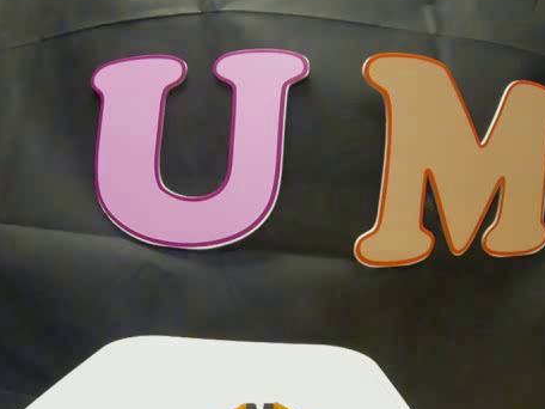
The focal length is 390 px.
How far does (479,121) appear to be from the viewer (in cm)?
44.0

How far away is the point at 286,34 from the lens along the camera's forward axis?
466 millimetres

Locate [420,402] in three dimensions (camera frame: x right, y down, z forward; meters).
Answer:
(0.236, 0.348, 0.484)

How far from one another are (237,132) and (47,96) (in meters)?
0.320

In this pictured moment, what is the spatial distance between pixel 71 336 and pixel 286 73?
53.0 centimetres

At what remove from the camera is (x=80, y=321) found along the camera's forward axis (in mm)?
484

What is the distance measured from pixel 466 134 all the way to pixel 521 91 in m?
0.137

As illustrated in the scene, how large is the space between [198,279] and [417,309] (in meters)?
0.300

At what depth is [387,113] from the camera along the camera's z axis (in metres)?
0.422

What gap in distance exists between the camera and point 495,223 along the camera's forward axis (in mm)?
460

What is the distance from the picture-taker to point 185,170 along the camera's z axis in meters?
0.486

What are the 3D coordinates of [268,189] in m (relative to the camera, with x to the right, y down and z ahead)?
(-0.005, -0.021, 0.469)

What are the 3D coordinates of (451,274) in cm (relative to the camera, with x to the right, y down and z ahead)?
(24.3, 10.4, 46.3)

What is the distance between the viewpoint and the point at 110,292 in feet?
1.590

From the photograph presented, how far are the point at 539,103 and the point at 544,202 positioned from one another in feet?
0.550

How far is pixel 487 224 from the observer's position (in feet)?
1.505

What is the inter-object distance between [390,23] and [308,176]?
282 mm

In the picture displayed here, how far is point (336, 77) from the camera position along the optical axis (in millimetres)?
457
